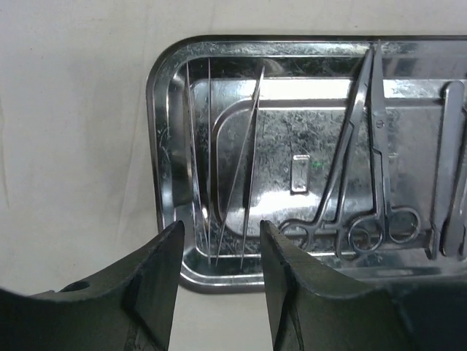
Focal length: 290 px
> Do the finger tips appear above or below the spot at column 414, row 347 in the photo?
above
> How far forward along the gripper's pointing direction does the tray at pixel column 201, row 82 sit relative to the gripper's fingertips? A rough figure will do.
7 cm
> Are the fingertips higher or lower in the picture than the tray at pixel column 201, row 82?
lower
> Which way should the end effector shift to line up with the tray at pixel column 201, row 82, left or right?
left
